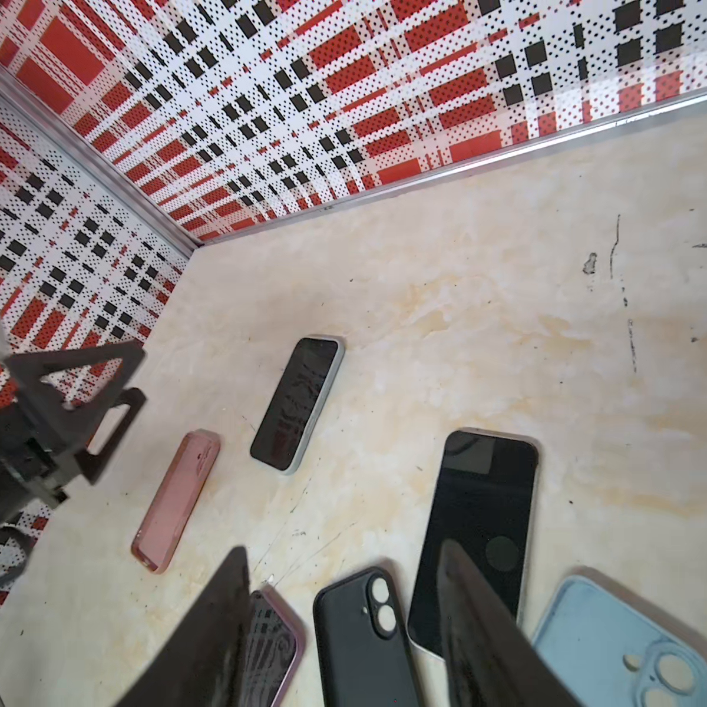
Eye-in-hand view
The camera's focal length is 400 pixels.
Horizontally, the black phone case @ x=367, y=673 is offset from the gripper to the right.
The gap from the gripper tips to the pale grey rubbery phone case @ x=340, y=352 is around 36cm.
Counting only the direction the gripper points, the black phone case @ x=367, y=673 is ahead of the jaw tips by 9cm.
The gripper's vertical error to the black phone case @ x=367, y=673, expressed in its own frame, is 24cm down.
